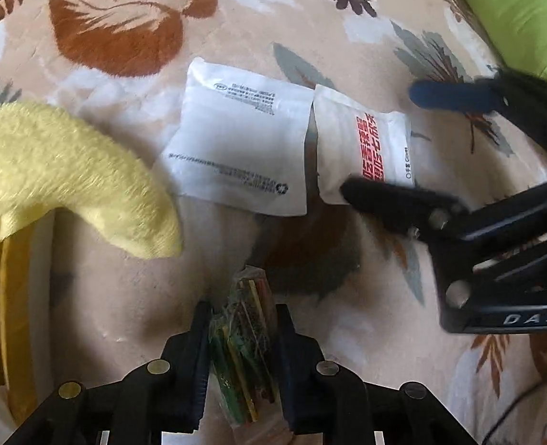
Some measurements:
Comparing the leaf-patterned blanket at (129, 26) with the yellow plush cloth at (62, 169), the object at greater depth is the leaf-patterned blanket.
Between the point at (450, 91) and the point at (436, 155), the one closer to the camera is the point at (450, 91).
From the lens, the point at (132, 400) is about 5.6 centimetres away.
